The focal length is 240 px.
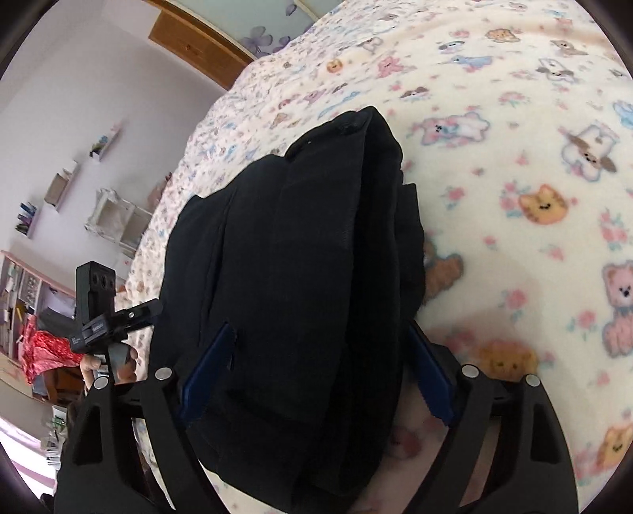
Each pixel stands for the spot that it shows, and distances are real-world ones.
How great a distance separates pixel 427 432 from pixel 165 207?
0.824m

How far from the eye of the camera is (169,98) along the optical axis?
81.54 inches

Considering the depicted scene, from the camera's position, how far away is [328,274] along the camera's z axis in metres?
0.086

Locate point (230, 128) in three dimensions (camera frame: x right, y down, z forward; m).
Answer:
(-0.222, -0.331, 0.537)

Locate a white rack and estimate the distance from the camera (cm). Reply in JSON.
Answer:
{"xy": [115, 218], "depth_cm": 156.0}

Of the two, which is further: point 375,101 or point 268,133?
point 268,133

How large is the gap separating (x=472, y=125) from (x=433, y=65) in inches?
3.81

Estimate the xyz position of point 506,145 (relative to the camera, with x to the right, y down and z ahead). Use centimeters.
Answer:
(9.5, -5.5, 8.4)

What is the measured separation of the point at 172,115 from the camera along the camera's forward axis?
214.1cm

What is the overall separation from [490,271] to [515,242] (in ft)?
0.054

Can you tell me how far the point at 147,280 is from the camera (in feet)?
1.733

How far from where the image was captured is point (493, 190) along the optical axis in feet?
0.277

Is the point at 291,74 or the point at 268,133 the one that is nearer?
the point at 268,133

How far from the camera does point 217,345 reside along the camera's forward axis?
89 mm

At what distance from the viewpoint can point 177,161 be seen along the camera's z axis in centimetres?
225.7

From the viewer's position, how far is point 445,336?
80mm

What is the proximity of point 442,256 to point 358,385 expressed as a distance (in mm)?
62

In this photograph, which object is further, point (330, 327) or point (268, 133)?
point (268, 133)
